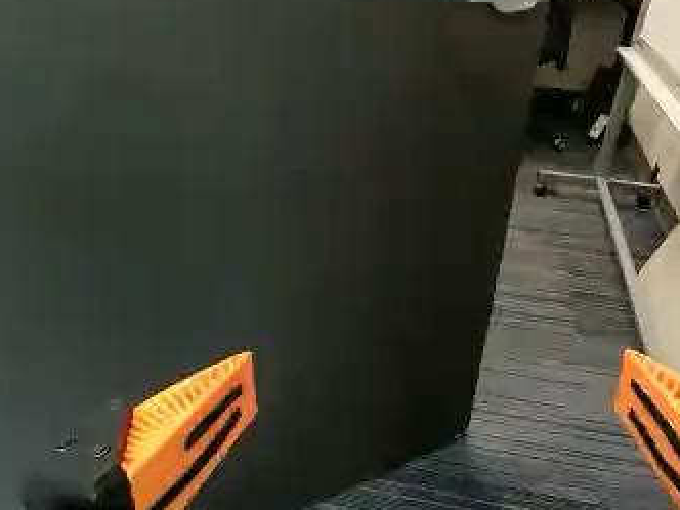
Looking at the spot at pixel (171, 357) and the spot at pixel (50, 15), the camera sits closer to the spot at pixel (50, 15).
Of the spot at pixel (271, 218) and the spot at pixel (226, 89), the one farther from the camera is the spot at pixel (271, 218).
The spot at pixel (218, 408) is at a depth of 17.2cm.
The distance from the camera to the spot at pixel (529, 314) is 150.4cm.
